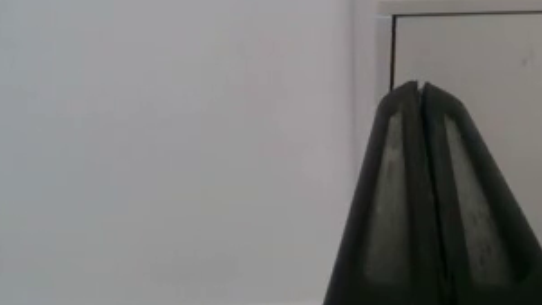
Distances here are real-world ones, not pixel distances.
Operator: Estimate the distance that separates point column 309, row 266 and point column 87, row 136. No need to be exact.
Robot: Best guess: 33 centimeters.
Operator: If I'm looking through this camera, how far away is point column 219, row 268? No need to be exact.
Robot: The depth is 82 centimeters.
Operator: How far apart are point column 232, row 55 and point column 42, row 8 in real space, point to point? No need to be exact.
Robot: Best guess: 18 centimeters.
